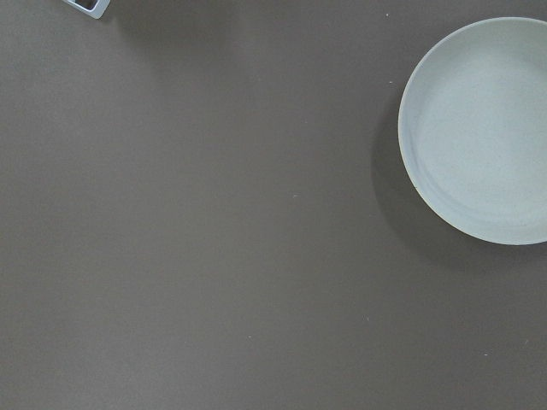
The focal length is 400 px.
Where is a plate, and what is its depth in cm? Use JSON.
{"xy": [473, 108], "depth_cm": 37.0}
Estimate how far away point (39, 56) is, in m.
0.392
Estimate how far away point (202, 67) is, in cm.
38.4
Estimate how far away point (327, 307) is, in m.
0.371
